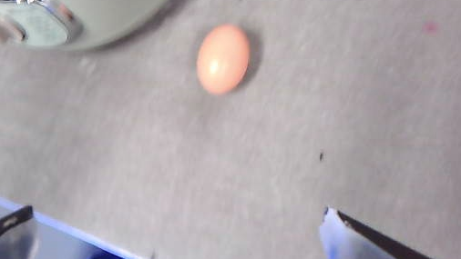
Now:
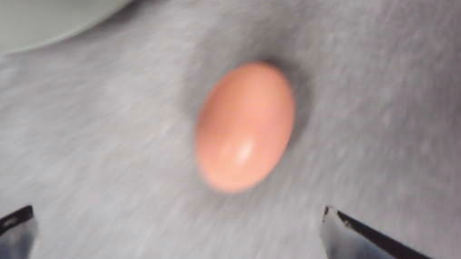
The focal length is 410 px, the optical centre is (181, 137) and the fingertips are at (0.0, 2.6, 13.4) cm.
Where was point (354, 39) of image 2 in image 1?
[278, 14]
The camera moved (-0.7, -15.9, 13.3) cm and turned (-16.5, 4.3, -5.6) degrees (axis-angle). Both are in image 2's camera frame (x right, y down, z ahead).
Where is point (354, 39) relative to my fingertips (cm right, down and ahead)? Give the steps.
Same point in image 1: (278, 14)
Lens distortion: small
With the camera's turn undone = (278, 14) rotated by (16.5, -4.3, 5.6) degrees = (276, -117)
Parallax in y = -117 - 39 = -156 px
Pixels from centre = -117 - 137 = -254 px
Depth = (focal length * move down - pixels from centre * move ahead) / parallax = (410 * (-15.9) - (-254) * 13.3) / (-156) = (-6519 - (-3378.2)) / (-156) = -3140.8 / (-156) = 20.1 cm
Right of the camera = (x - centre x) * depth / focal length = (354 - 181) * 20.1 / 410 = 8.5 cm
Down from the camera = (y - centre y) * depth / focal length = (39 - 137) * 20.1 / 410 = -4.8 cm
From the fingertips = (right, down, depth) - fingertips = (8.5, -4.8, 20.1) - (0.0, 2.6, 13.4) = (8.5, -7.4, 6.7) cm
Between the fingers? no
